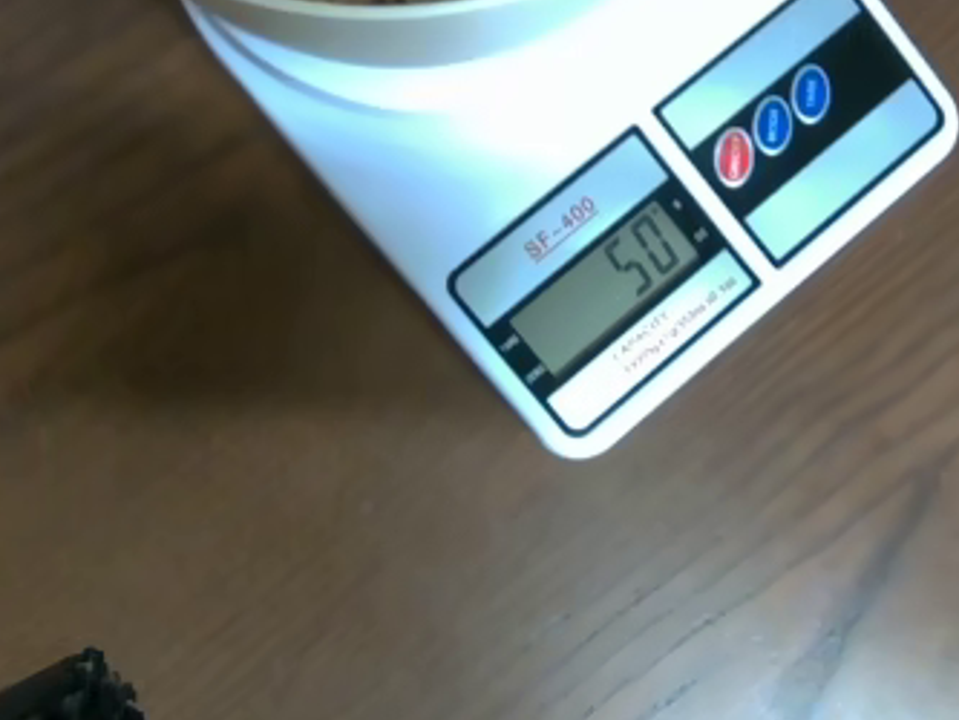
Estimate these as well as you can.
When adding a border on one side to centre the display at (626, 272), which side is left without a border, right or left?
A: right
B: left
B: left

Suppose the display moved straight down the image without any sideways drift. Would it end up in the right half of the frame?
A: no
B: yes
B: yes

